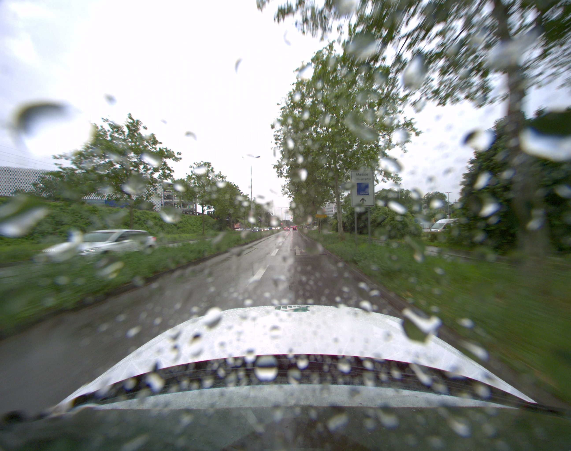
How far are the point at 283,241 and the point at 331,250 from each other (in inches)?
385

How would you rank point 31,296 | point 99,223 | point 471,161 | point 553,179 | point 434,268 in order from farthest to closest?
point 99,223, point 471,161, point 553,179, point 434,268, point 31,296

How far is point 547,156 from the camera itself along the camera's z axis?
8.76 meters

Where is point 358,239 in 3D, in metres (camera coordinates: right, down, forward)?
(5.50, 1.24, 17.02)

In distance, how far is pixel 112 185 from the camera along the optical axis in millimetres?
18415

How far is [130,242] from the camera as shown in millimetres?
9680

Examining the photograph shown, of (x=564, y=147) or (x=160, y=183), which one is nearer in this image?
(x=564, y=147)

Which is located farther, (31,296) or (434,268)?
(434,268)

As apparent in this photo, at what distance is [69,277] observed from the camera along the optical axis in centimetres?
469

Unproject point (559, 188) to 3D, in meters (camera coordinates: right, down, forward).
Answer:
(11.40, -1.48, 9.02)

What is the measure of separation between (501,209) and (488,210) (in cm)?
84

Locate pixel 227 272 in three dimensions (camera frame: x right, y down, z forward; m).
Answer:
(-2.10, 1.59, 7.21)

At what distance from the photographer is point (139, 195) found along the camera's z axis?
2042 cm

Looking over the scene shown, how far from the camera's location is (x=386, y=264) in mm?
5559

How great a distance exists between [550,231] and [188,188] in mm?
33950

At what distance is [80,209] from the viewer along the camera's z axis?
32365 mm

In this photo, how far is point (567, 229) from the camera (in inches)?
350

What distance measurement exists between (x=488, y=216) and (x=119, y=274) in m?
14.8

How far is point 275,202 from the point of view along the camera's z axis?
6120 cm

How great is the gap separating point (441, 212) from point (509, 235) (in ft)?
91.1

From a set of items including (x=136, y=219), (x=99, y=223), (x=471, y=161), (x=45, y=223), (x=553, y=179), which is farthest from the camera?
(x=136, y=219)

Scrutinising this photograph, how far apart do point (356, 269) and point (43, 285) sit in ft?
23.3
